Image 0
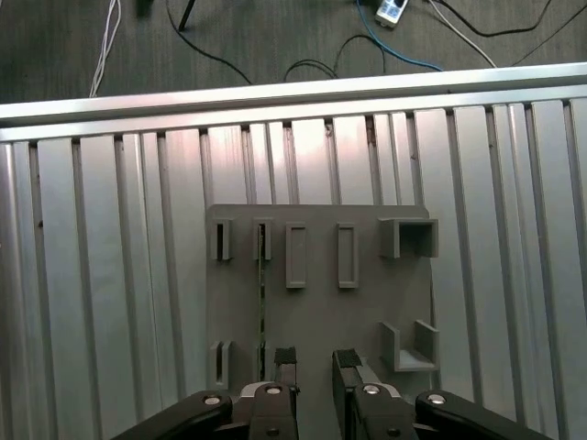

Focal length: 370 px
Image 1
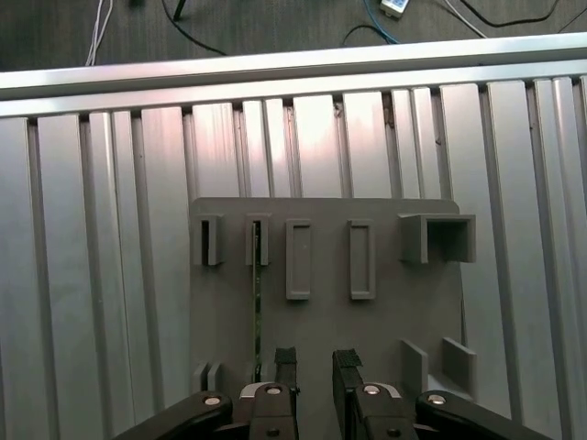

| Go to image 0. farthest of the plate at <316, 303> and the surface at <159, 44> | The surface at <159, 44>. |
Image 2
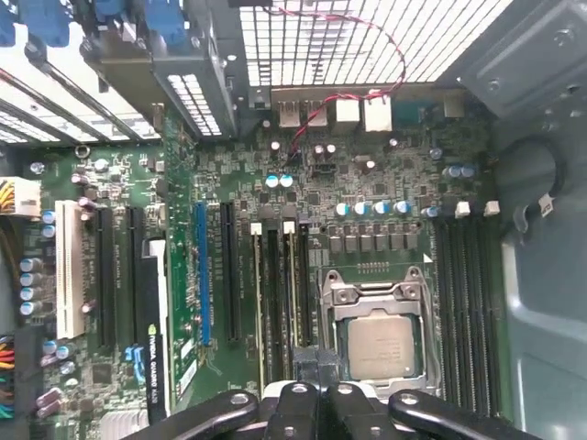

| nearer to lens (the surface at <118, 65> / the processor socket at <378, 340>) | The surface at <118, 65>. |
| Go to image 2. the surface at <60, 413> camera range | 23cm. |
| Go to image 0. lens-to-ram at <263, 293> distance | 33cm. |
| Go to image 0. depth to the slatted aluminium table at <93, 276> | 33cm. |
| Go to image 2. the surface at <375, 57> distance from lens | 19cm. |
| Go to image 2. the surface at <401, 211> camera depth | 24cm. |
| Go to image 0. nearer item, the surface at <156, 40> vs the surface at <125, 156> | The surface at <125, 156>. |
